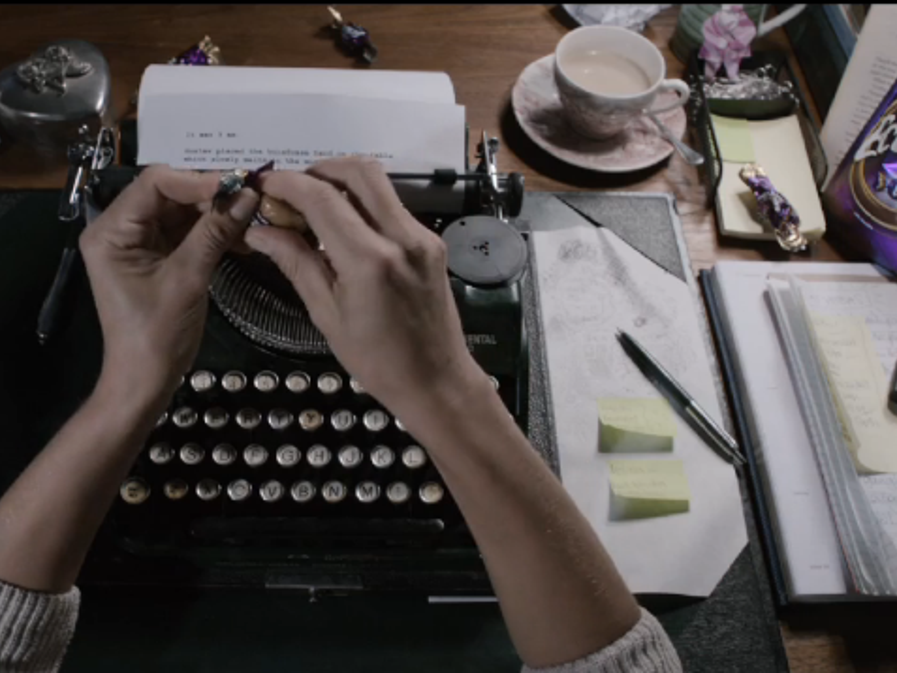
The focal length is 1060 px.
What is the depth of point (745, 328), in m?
0.776
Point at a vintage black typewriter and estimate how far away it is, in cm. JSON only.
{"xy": [307, 423], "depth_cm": 67.7}
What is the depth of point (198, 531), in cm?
65.1
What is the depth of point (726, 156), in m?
0.859
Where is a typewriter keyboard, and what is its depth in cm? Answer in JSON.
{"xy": [283, 467], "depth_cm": 66.9}
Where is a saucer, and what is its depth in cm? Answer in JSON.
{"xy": [582, 147], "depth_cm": 86.7}
